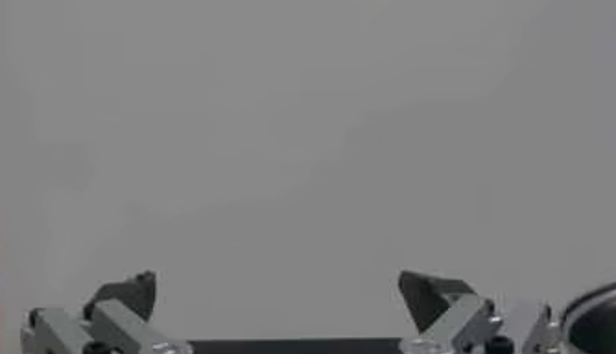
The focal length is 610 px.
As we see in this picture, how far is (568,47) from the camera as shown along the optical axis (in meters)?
0.668

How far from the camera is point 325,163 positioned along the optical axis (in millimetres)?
681

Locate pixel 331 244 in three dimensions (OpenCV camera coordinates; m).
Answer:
(0.023, 0.074, 0.685)

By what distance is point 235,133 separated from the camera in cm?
68.1

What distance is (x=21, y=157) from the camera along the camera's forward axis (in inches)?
27.12

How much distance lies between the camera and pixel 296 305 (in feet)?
2.262

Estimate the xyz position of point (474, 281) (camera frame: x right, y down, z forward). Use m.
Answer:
(0.178, 0.112, 0.685)

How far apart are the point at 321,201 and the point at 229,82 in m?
0.170

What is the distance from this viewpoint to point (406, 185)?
0.680 metres

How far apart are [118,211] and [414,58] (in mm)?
376

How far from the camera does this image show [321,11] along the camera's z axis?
671 millimetres

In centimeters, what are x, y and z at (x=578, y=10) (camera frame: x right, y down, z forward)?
(28.6, -17.9, 66.6)

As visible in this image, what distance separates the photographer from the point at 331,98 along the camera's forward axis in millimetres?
676

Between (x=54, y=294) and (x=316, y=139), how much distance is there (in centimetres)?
35.7

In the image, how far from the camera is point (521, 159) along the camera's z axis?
676mm

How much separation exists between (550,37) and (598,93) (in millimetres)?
77

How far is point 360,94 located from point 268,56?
111mm

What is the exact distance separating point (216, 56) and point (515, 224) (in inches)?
14.77
